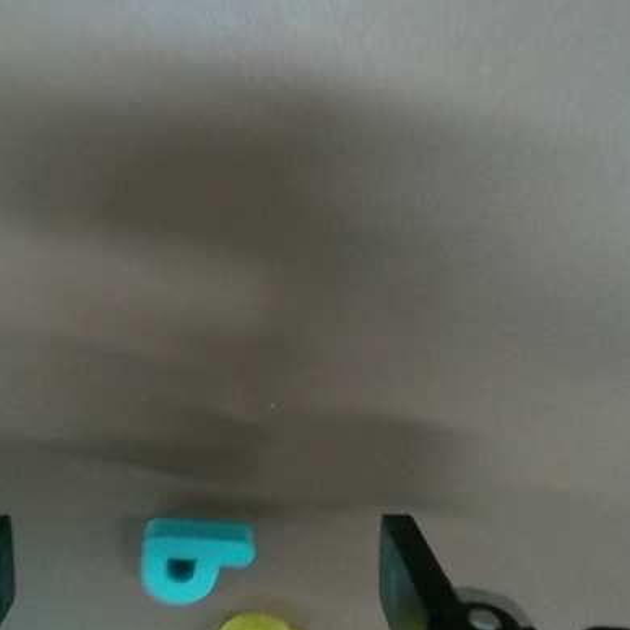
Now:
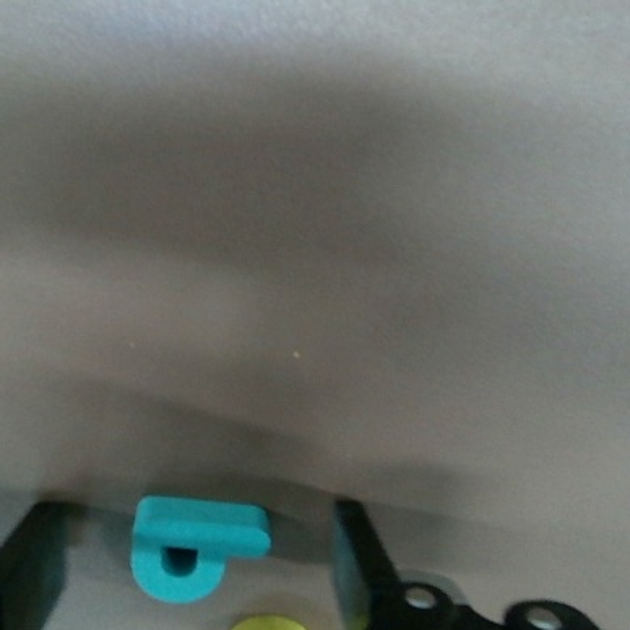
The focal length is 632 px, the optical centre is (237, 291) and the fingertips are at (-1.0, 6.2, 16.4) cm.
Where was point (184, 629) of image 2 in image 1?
[182, 624]
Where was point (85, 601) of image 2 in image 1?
[85, 589]
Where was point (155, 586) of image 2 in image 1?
[160, 590]
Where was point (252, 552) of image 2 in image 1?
[240, 562]
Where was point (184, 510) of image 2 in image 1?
[188, 530]
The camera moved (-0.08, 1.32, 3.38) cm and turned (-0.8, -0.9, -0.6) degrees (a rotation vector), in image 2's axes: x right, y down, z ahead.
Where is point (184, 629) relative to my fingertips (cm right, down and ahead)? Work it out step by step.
In image 1: (182, 624)
Lens distortion: small, but the shift is too small to rely on once the turn is undone
Depth by eye ~ 16.3 cm
Right of the camera = (x - centre x) * depth / focal length = (184 - 237) * 16.3 / 632 = -1.4 cm
Down from the camera = (y - centre y) * depth / focal length = (629 - 291) * 16.3 / 632 = 8.7 cm
From the fingertips = (right, down, depth) - fingertips = (-1.4, 8.7, 16.3) - (-1.0, 6.2, 16.4) = (-0.4, 2.5, -0.1) cm
Between the fingers? no
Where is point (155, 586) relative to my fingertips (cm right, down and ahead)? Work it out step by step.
In image 1: (160, 590)
Lens distortion: small, but the shift is too small to rely on once the turn is undone
Depth by eye ~ 14.8 cm
Right of the camera = (x - centre x) * depth / focal length = (155 - 237) * 14.8 / 632 = -1.9 cm
Down from the camera = (y - centre y) * depth / focal length = (586 - 291) * 14.8 / 632 = 6.9 cm
From the fingertips = (right, down, depth) - fingertips = (-1.9, 6.9, 14.8) - (-1.0, 6.2, 16.4) = (-0.9, 0.7, -1.6) cm
Between the fingers? yes
